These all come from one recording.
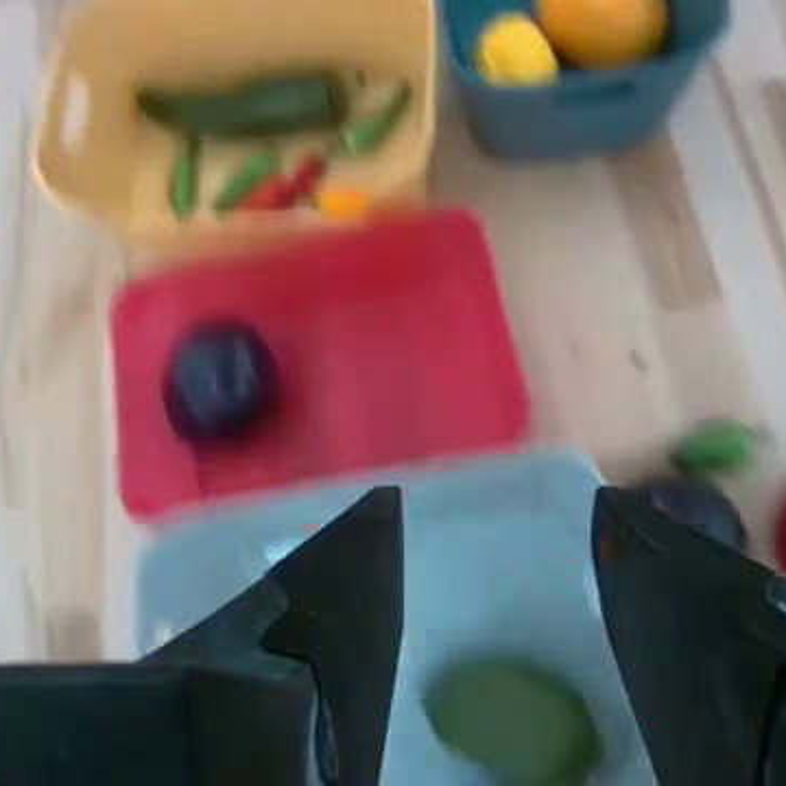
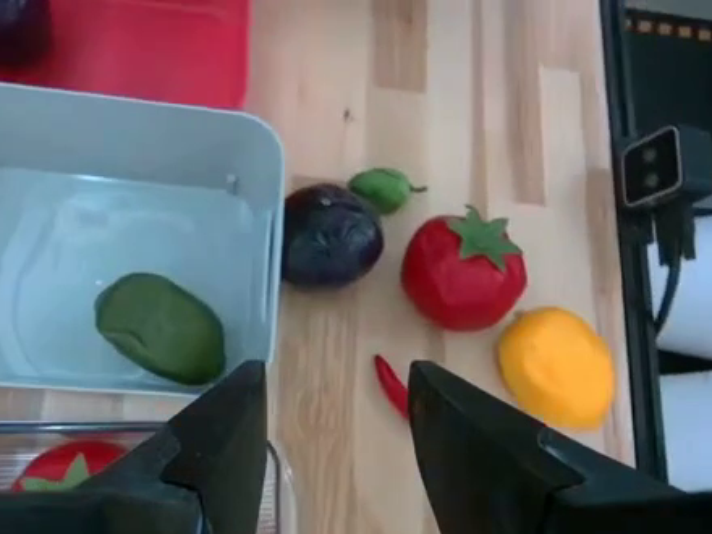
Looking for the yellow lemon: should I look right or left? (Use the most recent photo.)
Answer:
right
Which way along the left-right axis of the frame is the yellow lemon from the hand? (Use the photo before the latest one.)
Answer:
right
